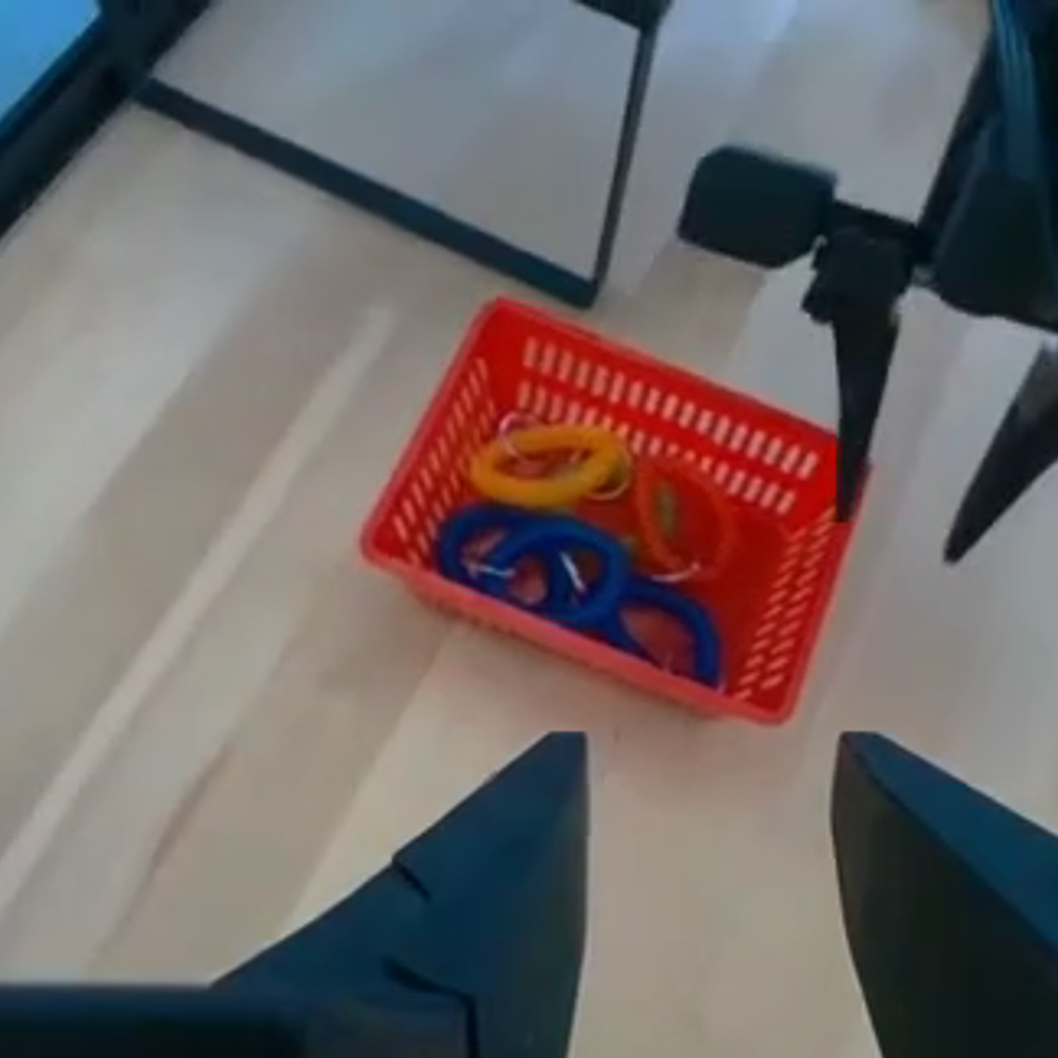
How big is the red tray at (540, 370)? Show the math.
Physical size ≈ 15.6 cm
Opposite edges: (419, 428), (829, 599)
Size in pixels = √((829 − 419)² + (599 − 428)²) = 444 px
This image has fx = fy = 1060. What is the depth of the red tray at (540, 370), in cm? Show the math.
Distance = focal length × physical size ÷ size in pixels = 1060 × 15.6 ÷ 444 = 37.2 cm
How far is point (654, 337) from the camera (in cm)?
45.6
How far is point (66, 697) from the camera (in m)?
0.37
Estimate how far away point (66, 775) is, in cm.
36.0
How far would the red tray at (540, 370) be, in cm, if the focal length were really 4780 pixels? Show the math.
Distance = focal length × physical size ÷ size in pixels = 4780 × 15.6 ÷ 444 = 167.9 cm
